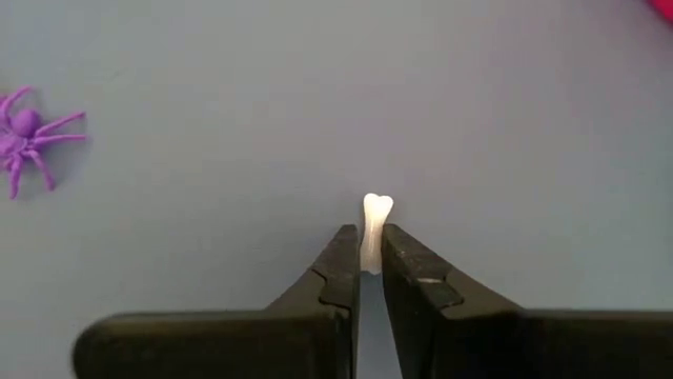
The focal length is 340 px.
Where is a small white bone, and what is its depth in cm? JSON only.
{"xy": [373, 226], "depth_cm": 11.0}
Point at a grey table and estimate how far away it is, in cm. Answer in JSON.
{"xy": [526, 126], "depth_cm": 12.4}
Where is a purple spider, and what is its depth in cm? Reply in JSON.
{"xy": [28, 137], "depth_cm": 10.5}
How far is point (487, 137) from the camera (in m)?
0.122
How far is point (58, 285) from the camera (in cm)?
10.1
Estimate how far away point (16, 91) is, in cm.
10.9
